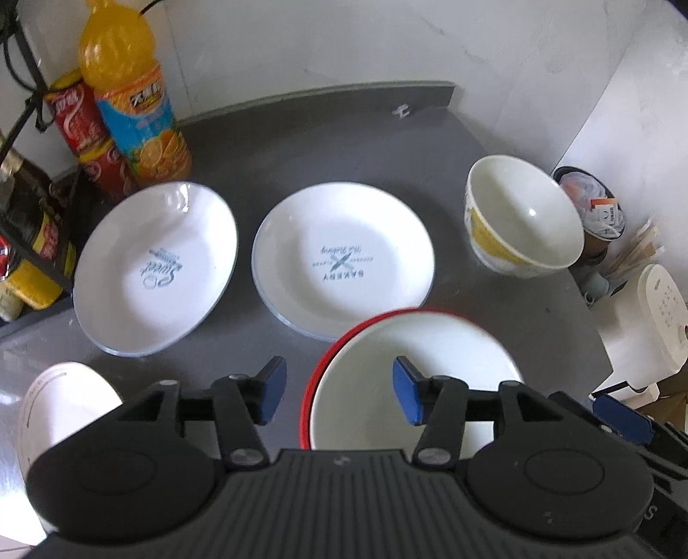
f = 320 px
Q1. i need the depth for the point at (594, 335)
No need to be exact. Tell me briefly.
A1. Its depth is about 323 mm.

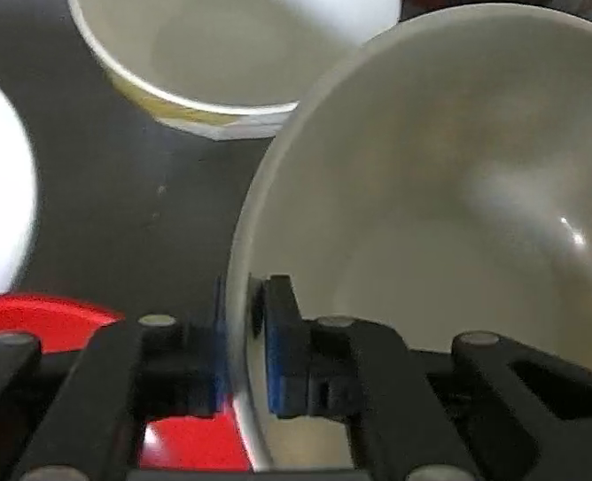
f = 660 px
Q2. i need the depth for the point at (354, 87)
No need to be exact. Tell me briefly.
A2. Its depth is about 152 mm.

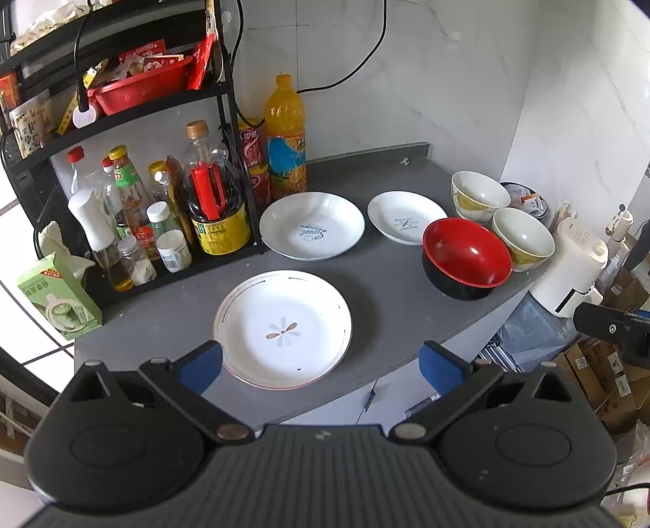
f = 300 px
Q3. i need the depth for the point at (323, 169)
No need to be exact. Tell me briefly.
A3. Its depth is about 749 mm.

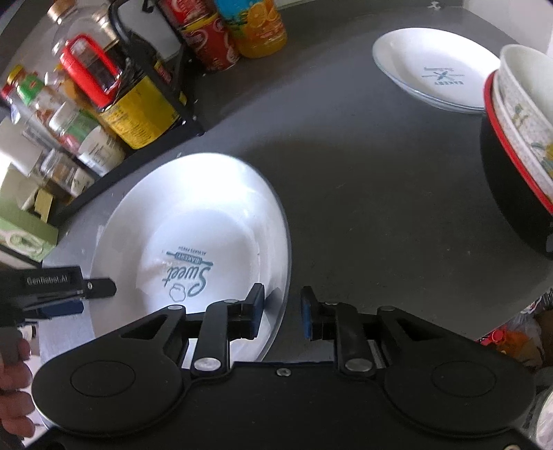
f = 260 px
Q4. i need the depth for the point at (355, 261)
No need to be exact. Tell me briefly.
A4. Its depth is about 192 mm.

